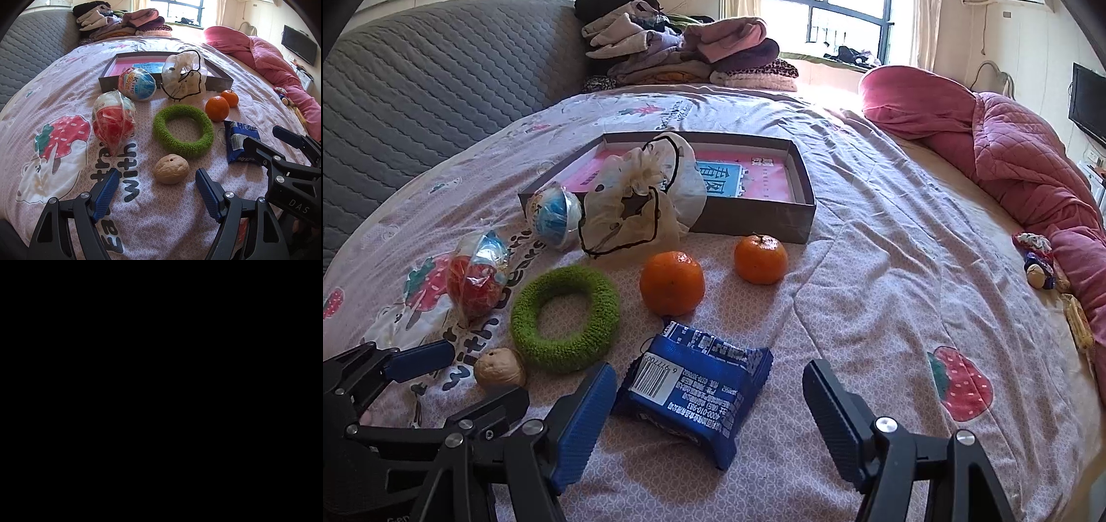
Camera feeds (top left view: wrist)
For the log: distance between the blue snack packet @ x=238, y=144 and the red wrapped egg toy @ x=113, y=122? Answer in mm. 147 millimeters
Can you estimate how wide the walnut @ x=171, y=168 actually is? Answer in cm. 3.4 centimeters
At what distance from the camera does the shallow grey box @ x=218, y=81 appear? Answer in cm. 23.8 centimeters
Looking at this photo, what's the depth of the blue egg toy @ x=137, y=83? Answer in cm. 16.8 centimeters
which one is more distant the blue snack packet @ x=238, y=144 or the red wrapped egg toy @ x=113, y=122 The blue snack packet
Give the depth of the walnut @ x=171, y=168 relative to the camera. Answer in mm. 108 millimeters
